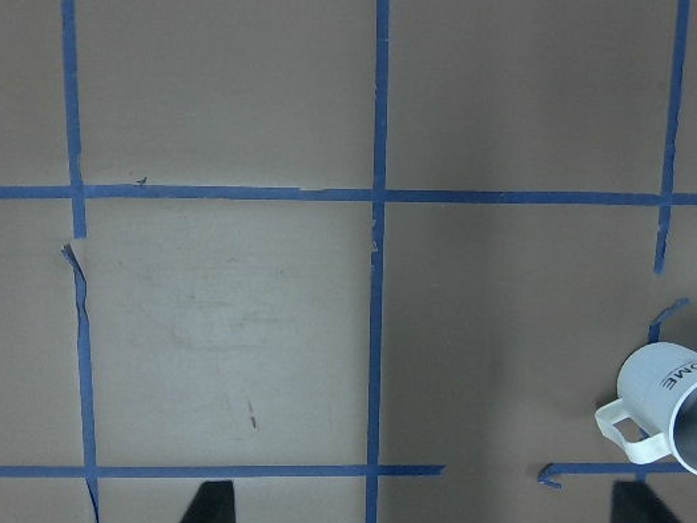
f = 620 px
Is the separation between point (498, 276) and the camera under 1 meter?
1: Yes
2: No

1: Yes

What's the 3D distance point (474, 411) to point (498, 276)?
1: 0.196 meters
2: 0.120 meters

2: 0.120 meters

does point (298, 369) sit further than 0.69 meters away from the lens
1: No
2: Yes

1: No

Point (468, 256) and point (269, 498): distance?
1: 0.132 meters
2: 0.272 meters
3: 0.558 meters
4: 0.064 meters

2: 0.272 meters

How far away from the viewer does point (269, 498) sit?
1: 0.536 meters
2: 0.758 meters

1: 0.536 meters

